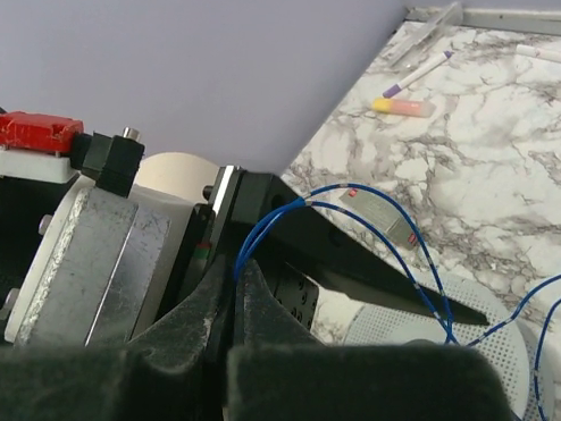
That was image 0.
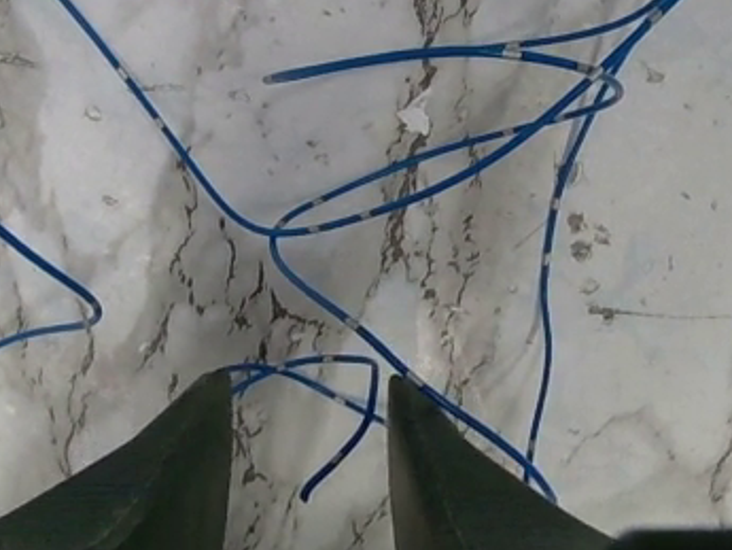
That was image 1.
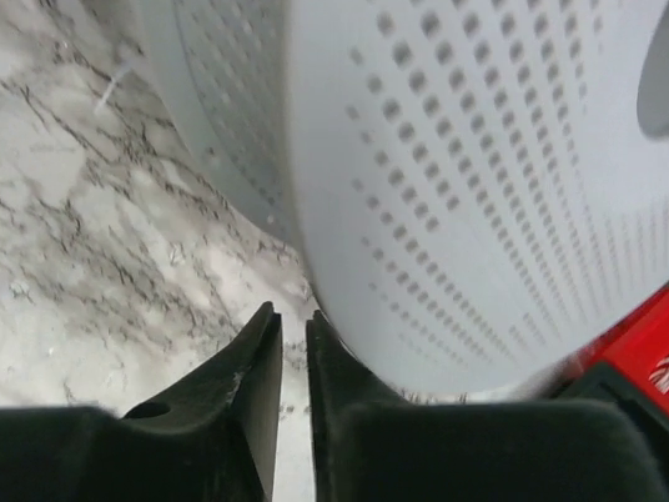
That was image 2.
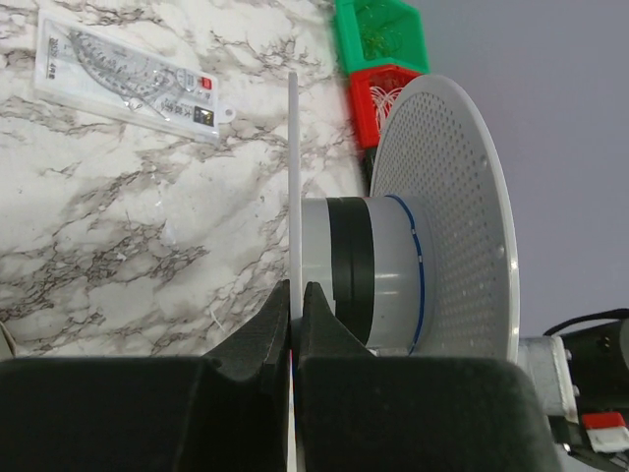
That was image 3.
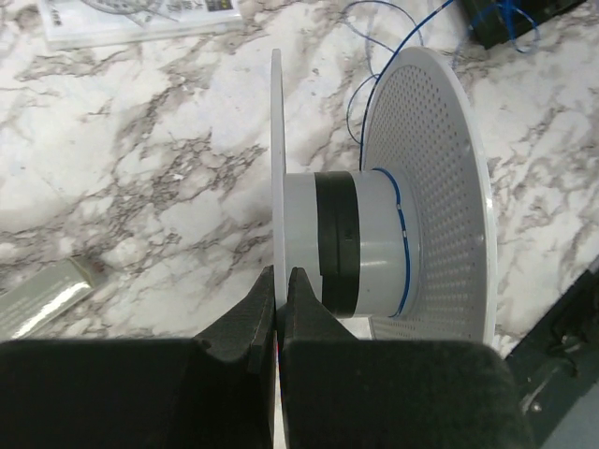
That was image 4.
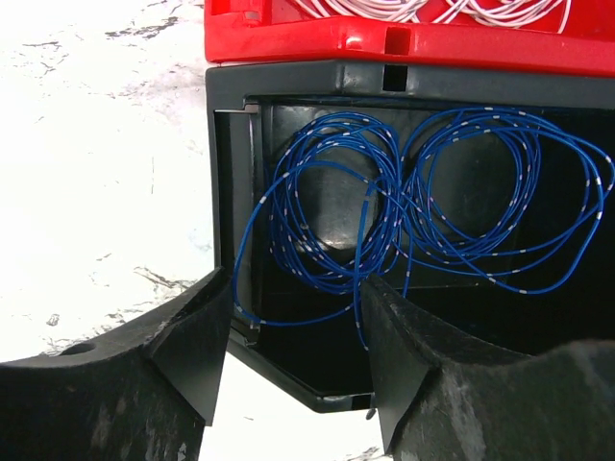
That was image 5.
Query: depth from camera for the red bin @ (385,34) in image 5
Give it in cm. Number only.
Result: 10.3
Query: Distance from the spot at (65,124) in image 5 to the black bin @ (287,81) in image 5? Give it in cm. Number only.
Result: 11.4
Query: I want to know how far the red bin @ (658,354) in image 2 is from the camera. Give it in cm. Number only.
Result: 35.8
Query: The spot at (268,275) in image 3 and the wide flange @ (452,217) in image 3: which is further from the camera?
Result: spot at (268,275) in image 3
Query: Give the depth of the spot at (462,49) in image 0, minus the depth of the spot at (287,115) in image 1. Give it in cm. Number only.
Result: 53.9
